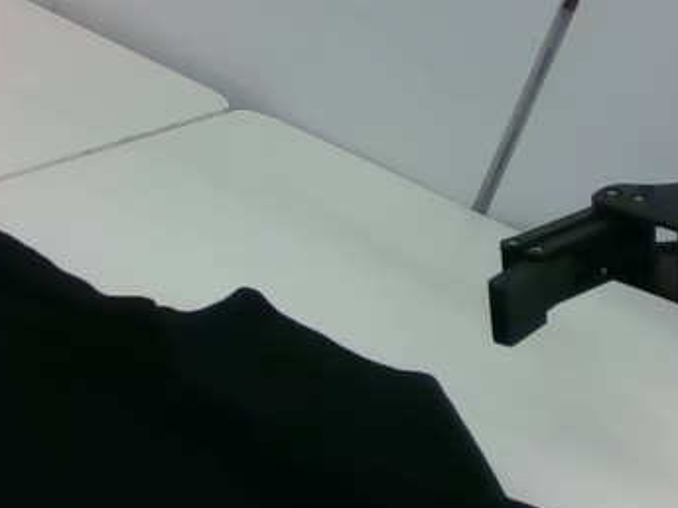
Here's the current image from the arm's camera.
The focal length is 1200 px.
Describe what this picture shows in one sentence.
A black gripper finger reaches in from the right over a white tabletop, with a dark cloth-like shape in the lower left and a pale wall behind.
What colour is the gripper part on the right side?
Black
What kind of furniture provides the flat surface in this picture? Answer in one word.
Table
Which sits further from the lens, the point @ (343,201) or the point @ (87,497)?
The point @ (343,201)
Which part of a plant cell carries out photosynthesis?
The chloroplast
Which object lies further away from the lens, the point at (83,461) or the point at (541,144)?
The point at (541,144)
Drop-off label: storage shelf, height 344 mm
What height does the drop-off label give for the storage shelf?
The label gives a height of 344 mm.
the point at (44,254) vs the point at (464,253), which is further away
The point at (464,253)
What's the camera's distance to the point at (582,371)?
68 centimetres
